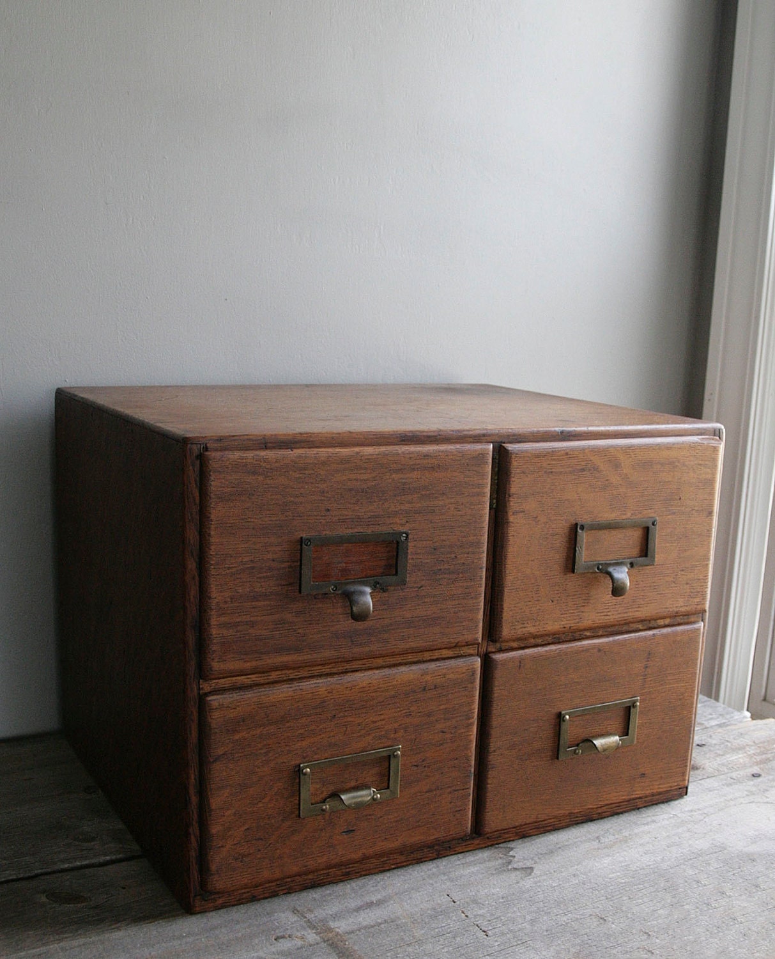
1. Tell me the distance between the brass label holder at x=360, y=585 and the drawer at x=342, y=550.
2.5 centimeters
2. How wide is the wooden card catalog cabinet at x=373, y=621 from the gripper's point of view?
42.4 centimeters
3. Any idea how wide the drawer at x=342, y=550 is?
18.2 centimeters
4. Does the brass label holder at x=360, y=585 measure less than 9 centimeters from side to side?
yes
